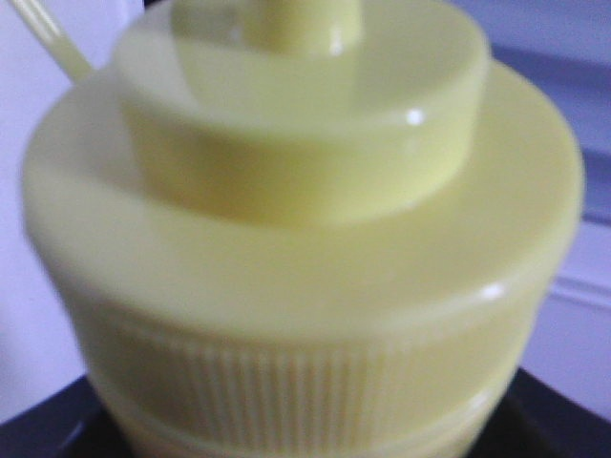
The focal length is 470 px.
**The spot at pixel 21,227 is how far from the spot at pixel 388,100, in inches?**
10 in

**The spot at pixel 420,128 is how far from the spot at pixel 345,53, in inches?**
1 in

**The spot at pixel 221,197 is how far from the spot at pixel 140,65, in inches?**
2 in

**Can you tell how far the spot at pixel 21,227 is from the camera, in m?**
0.27 m

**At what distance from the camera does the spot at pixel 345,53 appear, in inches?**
4 in

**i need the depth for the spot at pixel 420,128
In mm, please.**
90 mm

